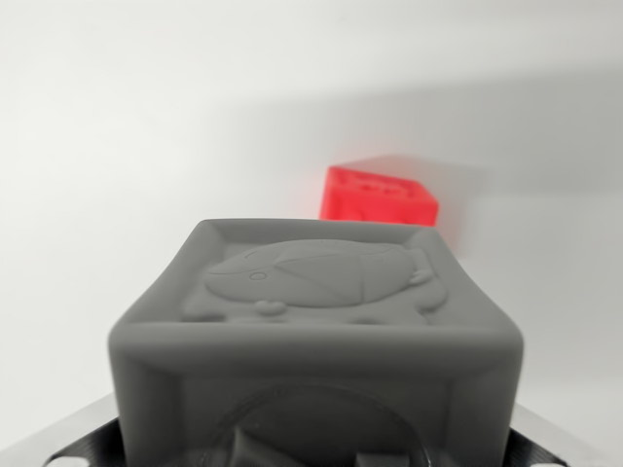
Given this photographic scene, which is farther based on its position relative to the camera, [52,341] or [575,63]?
[52,341]

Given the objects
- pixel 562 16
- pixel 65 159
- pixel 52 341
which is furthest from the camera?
pixel 52 341

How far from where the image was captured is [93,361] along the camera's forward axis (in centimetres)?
32.4

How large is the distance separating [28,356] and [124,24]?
0.712 ft

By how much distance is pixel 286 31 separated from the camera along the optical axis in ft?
0.872

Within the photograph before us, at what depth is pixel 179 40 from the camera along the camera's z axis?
26.7 centimetres

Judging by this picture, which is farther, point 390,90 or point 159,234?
point 159,234

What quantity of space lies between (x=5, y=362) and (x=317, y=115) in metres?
0.258

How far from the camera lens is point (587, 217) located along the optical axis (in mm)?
294

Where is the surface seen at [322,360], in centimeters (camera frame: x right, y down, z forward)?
(0.1, 1.8, 6.9)

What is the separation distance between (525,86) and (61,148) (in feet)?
0.862

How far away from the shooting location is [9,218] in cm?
29.6

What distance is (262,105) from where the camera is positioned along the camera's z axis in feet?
0.908

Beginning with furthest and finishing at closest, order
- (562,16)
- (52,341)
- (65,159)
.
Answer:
(52,341) > (65,159) > (562,16)

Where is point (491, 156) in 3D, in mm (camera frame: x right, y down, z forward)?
(99, -46, 284)

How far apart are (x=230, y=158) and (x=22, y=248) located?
140 mm

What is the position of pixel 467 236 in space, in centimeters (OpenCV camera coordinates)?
(9.0, 0.1, 29.8)

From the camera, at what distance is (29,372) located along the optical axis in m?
0.326

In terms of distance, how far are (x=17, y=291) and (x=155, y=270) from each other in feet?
0.290

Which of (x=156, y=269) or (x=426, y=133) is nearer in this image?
(x=426, y=133)

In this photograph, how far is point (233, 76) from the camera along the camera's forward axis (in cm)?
27.2

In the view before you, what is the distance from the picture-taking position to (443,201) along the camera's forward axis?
11.50 inches

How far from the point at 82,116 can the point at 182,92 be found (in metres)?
0.059
